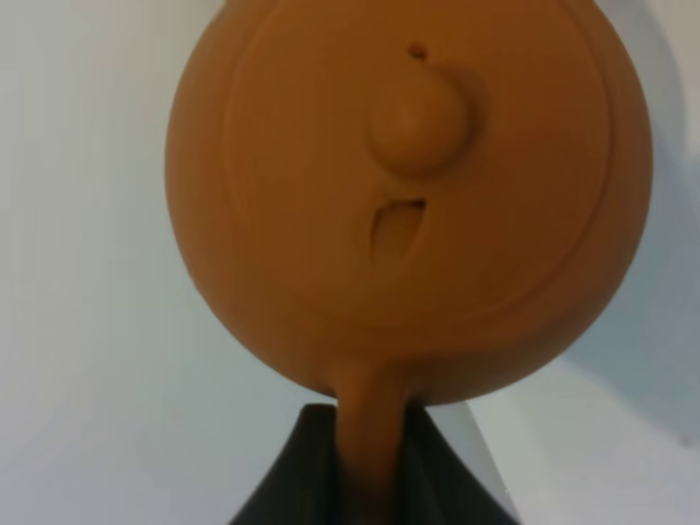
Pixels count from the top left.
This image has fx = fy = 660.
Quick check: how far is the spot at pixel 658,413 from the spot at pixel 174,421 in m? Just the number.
0.203
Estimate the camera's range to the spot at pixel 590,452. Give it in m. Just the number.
0.221
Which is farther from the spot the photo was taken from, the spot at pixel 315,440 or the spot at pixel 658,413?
spot at pixel 658,413
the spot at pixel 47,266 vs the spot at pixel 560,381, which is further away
spot at pixel 47,266
